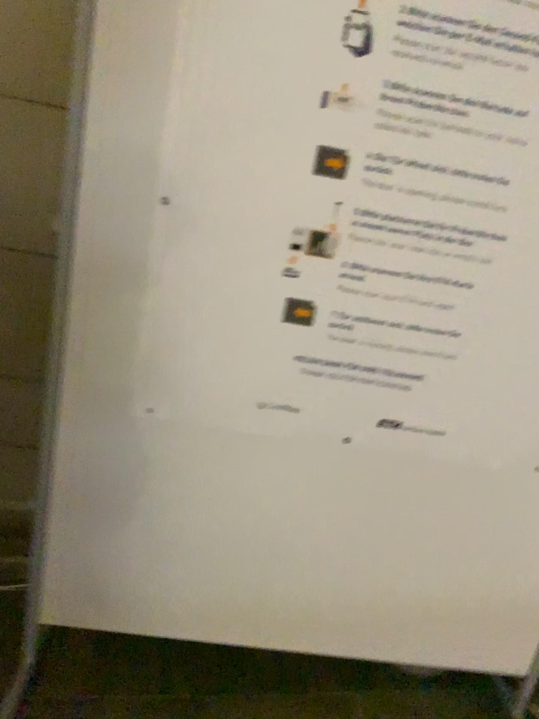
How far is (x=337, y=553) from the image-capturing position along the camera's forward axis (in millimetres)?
1344

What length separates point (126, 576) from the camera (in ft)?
4.38

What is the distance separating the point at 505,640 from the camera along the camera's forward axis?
1453mm

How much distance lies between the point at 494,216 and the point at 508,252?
0.27 feet

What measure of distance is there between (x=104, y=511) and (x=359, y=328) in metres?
0.67

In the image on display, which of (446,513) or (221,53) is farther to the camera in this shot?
(446,513)

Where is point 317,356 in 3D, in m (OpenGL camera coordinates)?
(0.10, -0.01, -1.20)

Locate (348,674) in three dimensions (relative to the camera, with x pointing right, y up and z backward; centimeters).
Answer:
(21, -86, -158)

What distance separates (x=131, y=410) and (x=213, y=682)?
767 millimetres

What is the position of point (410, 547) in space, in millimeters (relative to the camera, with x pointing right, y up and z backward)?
(321, -446, -1349)

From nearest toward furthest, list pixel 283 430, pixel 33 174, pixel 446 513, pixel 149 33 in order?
pixel 149 33 < pixel 283 430 < pixel 446 513 < pixel 33 174

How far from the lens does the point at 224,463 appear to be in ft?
4.15

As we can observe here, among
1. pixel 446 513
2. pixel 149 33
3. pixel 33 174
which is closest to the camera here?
pixel 149 33

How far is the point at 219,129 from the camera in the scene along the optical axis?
106 cm

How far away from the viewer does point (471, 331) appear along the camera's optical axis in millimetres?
1202

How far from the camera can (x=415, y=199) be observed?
112 centimetres

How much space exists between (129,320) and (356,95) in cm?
60

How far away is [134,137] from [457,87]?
1.92 feet

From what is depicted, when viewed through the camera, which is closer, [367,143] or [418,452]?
[367,143]

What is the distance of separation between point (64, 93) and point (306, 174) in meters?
0.83

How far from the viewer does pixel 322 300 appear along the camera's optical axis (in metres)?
1.16

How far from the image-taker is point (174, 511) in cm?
129

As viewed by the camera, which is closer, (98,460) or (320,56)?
(320,56)
